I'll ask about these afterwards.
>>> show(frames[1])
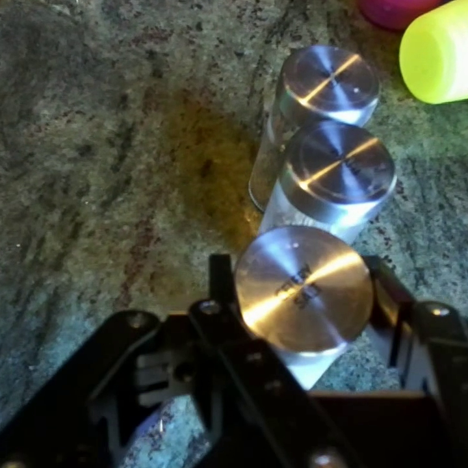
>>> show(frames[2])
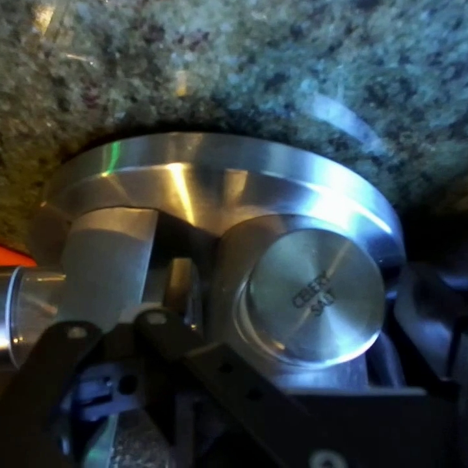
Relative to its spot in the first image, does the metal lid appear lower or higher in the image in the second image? lower
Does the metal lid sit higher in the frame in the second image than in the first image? no
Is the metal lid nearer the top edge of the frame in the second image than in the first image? no
